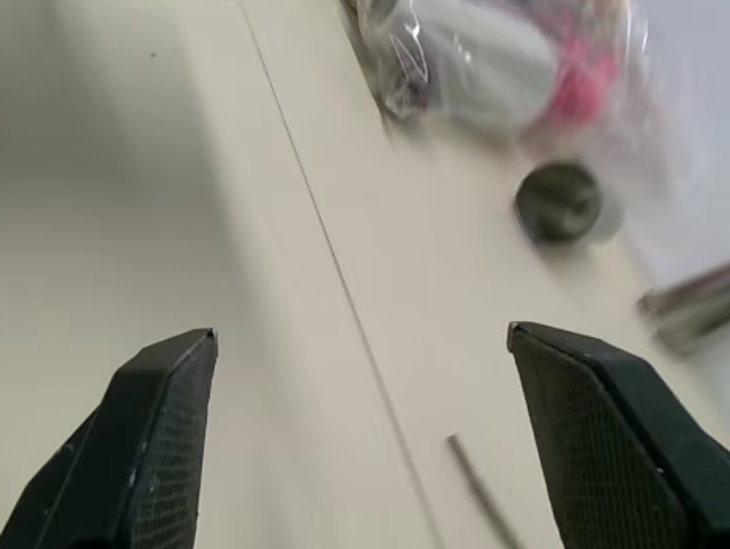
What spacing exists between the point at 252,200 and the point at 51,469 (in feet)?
0.728

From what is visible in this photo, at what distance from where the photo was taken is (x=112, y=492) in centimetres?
5.9

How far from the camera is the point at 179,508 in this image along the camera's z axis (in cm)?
7.3

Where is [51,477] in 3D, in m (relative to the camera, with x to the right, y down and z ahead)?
(-0.032, 0.021, 0.061)

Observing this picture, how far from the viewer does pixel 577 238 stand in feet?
1.493

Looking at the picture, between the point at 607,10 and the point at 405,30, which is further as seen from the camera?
the point at 607,10

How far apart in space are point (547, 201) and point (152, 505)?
42.0 cm

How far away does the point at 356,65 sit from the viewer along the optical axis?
0.440 meters

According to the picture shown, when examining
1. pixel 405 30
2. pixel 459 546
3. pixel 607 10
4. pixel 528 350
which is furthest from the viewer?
pixel 607 10

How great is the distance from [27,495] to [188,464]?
23 millimetres

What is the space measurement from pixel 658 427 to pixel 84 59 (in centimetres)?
25.3

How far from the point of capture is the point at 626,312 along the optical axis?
541 mm

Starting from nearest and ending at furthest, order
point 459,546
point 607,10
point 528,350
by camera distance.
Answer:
point 528,350 < point 459,546 < point 607,10

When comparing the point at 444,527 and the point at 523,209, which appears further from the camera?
the point at 523,209

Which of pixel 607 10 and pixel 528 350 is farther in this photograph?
pixel 607 10

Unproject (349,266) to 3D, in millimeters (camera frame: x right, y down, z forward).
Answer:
(-8, -4, 294)

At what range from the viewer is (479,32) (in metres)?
0.418

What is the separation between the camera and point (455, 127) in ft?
1.639

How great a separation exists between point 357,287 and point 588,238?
0.779 ft

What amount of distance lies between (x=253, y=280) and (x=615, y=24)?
1.546 feet

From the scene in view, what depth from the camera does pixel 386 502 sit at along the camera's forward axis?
23.0cm

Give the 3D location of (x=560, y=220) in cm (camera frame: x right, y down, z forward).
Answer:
(13.4, -3.7, 44.6)

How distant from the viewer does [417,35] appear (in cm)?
40.2
